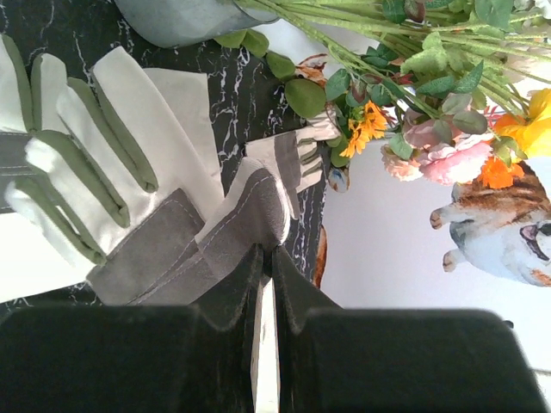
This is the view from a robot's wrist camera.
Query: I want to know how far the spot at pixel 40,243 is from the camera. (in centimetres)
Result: About 34.1 centimetres.
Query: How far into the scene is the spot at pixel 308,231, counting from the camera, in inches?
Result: About 31.6 inches.
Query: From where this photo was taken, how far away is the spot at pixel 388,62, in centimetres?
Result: About 39.5 centimetres.
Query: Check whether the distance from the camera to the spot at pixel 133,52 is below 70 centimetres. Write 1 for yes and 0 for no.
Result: 1
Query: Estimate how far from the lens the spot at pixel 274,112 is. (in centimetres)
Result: About 67.7 centimetres.
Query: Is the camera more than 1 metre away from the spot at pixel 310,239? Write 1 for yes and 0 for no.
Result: 0
